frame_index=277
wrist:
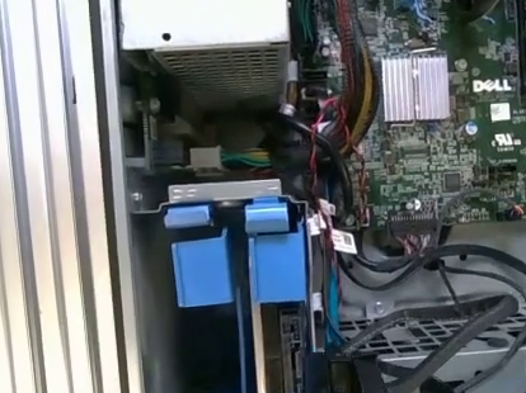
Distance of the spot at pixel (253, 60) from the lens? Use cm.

21.4

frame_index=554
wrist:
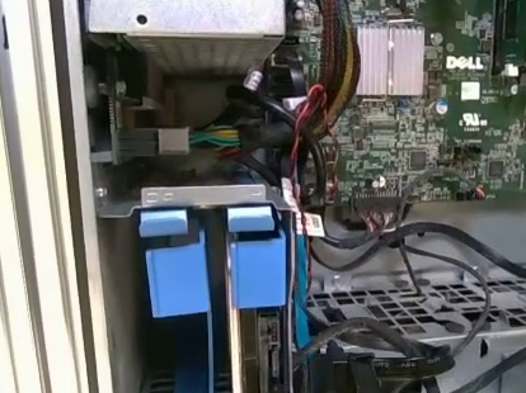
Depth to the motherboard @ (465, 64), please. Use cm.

32.7

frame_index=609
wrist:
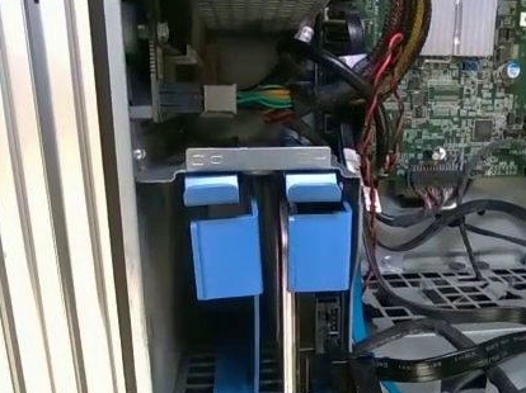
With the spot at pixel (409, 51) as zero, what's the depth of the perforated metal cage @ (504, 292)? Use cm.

5.3

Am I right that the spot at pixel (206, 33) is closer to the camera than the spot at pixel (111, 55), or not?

nope

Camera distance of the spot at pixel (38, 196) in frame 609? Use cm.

30.6

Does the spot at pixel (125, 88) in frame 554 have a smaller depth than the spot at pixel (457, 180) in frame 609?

yep

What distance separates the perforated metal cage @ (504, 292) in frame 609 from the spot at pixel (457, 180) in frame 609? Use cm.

7.1

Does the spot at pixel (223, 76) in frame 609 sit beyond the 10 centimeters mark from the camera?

yep

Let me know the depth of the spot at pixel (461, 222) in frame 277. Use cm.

33.5

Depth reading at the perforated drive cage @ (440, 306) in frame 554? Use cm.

31.0

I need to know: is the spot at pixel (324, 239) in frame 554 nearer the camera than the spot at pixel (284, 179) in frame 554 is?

nope

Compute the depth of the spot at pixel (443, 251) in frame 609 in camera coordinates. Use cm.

32.1

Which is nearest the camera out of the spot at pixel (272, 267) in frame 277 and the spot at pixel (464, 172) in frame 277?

spot at pixel (272, 267) in frame 277

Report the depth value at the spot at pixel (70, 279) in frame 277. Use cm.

35.5

